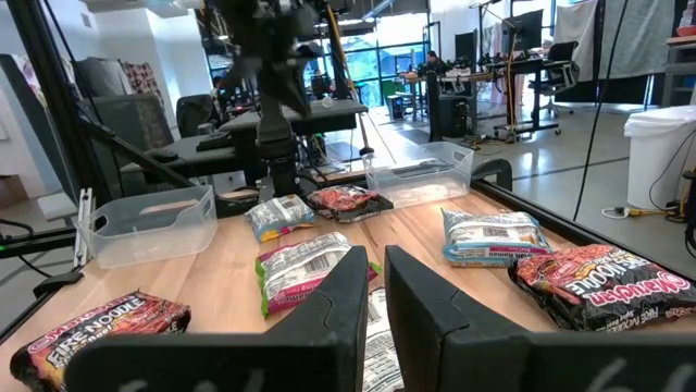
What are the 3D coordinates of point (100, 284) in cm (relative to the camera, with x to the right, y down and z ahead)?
(-36.7, 12.9, 52.5)

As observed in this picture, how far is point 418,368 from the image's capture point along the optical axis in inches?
3.12

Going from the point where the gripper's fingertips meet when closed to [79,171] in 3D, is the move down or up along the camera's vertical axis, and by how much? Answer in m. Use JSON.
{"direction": "up", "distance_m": 0.069}

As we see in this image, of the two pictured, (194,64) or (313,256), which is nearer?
(313,256)

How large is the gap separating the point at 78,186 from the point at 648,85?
522.0 cm

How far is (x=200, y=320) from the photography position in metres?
0.408

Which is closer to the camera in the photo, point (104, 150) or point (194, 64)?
point (104, 150)

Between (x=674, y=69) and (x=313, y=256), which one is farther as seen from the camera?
(x=674, y=69)

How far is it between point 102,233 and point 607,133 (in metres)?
4.982

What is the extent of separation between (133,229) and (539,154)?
12.875 feet

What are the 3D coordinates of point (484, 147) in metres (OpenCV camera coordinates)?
(1.674, -0.617, 4.243)

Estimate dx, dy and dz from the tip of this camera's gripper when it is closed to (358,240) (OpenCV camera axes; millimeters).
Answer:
(10, 46, 447)

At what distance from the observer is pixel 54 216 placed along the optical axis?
3.844 feet

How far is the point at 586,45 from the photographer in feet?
12.155

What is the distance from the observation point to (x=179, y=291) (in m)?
0.478

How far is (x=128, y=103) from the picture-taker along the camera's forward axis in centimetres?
172.5

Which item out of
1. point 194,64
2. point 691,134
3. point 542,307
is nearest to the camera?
point 542,307

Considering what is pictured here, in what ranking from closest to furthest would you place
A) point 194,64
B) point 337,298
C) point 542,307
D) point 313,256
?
1. point 337,298
2. point 542,307
3. point 313,256
4. point 194,64

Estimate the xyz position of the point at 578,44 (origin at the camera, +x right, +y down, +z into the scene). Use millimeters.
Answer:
(2448, -1627, 3681)

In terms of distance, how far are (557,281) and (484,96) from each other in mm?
5021

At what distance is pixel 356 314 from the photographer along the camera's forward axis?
64 mm

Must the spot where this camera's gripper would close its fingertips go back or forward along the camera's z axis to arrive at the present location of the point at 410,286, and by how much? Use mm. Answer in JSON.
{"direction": "back", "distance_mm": 27}

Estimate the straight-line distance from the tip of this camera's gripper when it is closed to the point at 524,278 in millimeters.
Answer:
320

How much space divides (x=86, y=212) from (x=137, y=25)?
2794mm

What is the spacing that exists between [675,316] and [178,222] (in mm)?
624

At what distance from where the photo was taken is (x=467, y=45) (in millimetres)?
4167

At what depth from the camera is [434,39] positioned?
14.923 ft
